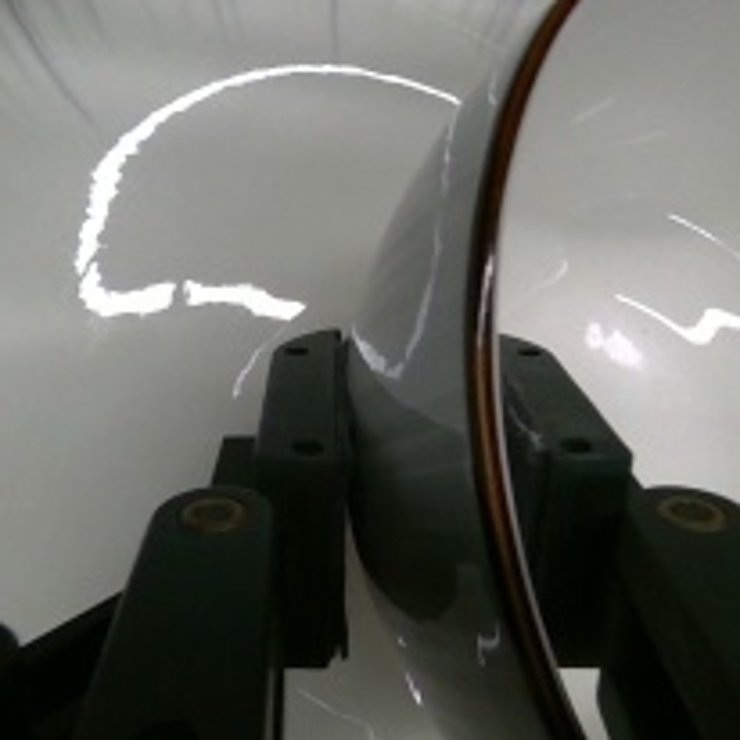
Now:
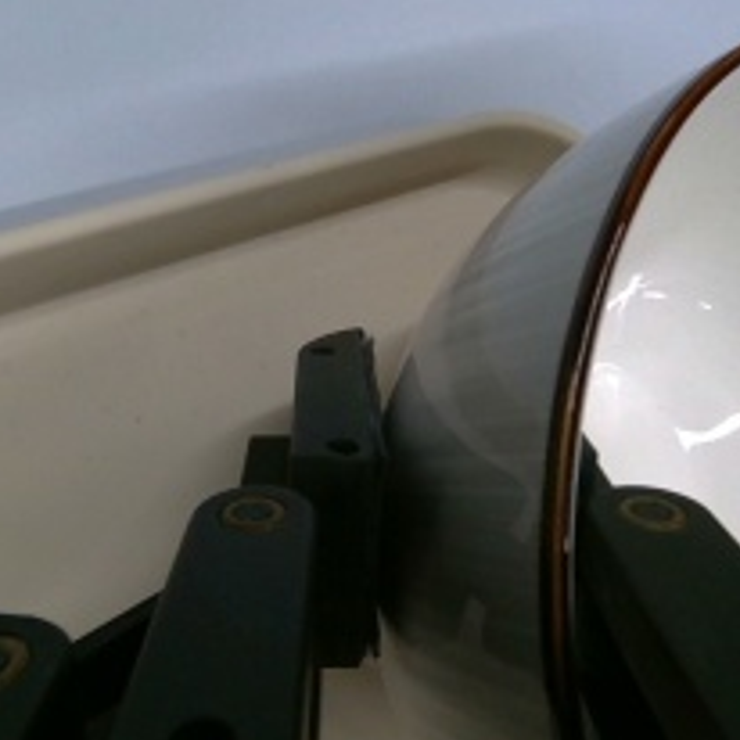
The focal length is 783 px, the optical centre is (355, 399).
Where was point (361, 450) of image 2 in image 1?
on the gripper
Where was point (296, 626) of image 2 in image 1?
on the gripper
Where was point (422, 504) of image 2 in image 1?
on the gripper
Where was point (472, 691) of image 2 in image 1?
on the gripper
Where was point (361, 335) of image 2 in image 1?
on the gripper
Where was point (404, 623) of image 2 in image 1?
on the gripper
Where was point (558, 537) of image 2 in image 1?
on the gripper
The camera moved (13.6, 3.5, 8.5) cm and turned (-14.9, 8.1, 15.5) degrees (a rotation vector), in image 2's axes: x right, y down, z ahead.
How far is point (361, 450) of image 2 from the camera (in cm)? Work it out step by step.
Match in image 1: it moves with the camera, so can't triangulate
Estimated depth ≈ 8.0 cm
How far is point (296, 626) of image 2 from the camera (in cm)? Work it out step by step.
Match in image 1: it moves with the camera, so can't triangulate
Estimated depth ≈ 5.7 cm
